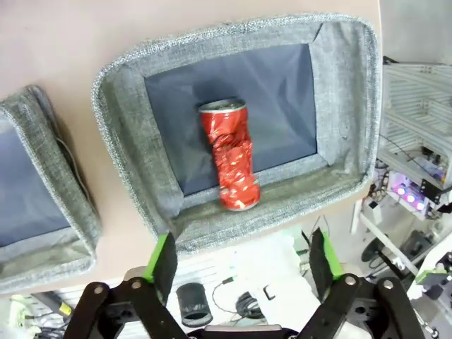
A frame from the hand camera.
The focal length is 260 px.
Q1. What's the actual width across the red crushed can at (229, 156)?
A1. 4.2 cm

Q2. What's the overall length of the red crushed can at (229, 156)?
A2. 12.8 cm

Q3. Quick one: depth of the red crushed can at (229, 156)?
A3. 27.1 cm

